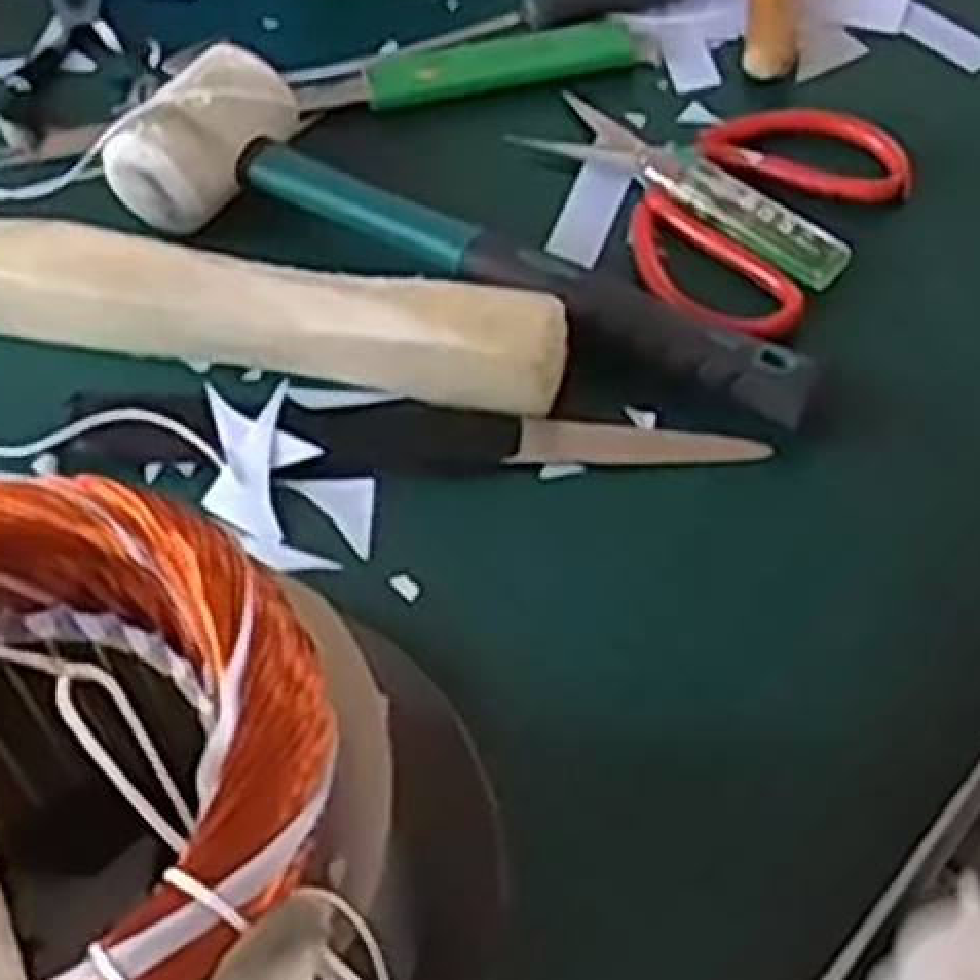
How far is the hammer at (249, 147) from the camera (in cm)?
53.1
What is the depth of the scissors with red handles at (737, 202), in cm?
57.5
